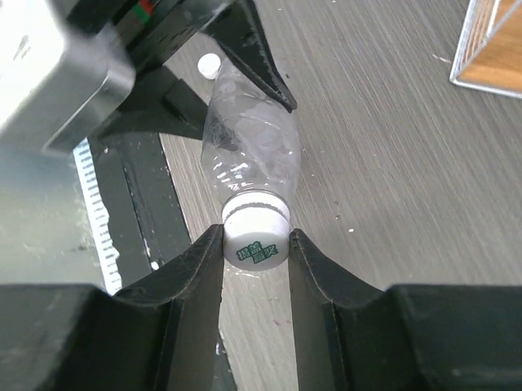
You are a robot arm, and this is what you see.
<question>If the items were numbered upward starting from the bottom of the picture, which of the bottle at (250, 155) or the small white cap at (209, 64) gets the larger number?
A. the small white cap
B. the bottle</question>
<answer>A</answer>
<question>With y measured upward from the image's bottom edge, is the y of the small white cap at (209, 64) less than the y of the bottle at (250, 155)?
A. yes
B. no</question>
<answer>B</answer>
